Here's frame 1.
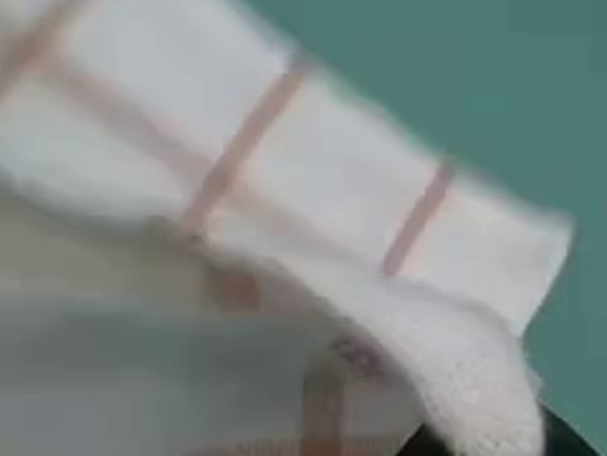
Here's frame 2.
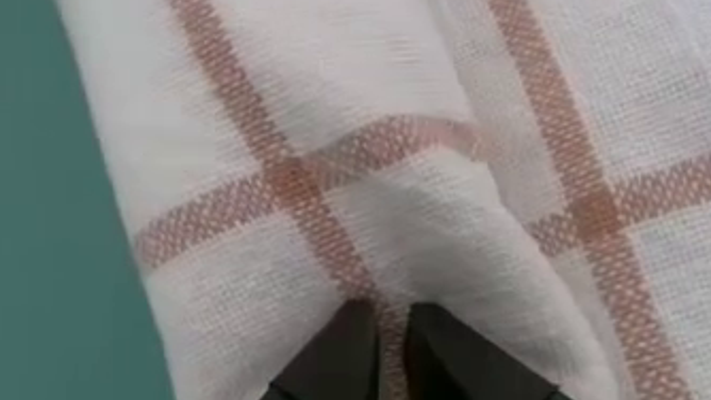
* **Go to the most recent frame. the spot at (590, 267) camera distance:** 0.10 meters
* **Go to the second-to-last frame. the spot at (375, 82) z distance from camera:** 0.27 meters
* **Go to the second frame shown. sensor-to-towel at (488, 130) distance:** 0.11 meters
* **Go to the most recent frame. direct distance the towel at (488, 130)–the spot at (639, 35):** 0.03 meters
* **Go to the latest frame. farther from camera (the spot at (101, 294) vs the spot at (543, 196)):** the spot at (101, 294)
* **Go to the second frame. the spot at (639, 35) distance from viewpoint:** 0.11 meters
